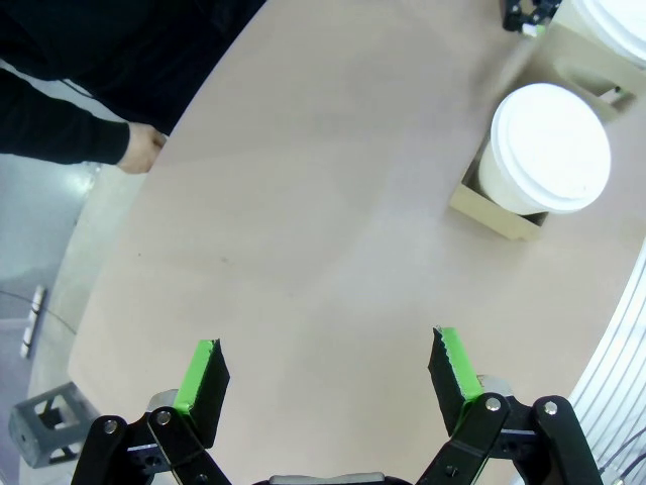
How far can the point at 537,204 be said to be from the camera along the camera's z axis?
0.219 meters

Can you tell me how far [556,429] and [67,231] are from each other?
2065mm

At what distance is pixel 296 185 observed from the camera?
1.376 feet

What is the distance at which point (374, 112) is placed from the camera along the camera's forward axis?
16.05 inches

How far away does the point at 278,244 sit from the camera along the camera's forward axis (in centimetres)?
41.7

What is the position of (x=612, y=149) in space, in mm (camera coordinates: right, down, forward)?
(360, -123, 342)

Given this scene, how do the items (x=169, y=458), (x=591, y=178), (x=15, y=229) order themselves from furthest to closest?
(x=15, y=229)
(x=591, y=178)
(x=169, y=458)

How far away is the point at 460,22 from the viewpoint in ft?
1.295

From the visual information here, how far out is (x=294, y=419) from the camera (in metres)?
0.394

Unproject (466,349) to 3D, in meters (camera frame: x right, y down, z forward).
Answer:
(0.155, 0.109, 0.363)

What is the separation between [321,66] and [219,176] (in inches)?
7.53

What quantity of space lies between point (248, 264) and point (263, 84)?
23.4 centimetres

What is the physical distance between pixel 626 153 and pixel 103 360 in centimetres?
77.5

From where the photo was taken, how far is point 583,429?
0.437 m

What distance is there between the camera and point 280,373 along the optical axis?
0.402 metres

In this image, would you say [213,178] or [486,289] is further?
[213,178]

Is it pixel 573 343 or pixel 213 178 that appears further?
pixel 213 178
